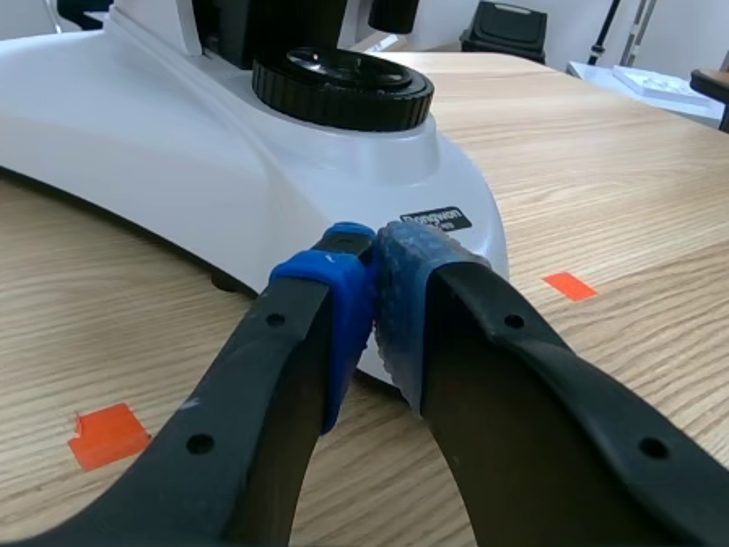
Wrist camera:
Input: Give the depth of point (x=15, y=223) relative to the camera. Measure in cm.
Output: 25.6 cm.
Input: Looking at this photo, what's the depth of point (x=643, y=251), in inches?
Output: 14.1 in.
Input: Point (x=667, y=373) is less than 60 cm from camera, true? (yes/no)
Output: Yes.
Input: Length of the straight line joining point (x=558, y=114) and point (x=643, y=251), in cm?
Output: 26.8 cm.
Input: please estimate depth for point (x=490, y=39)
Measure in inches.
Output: 82.4 in.
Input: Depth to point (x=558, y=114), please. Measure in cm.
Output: 58.8 cm.
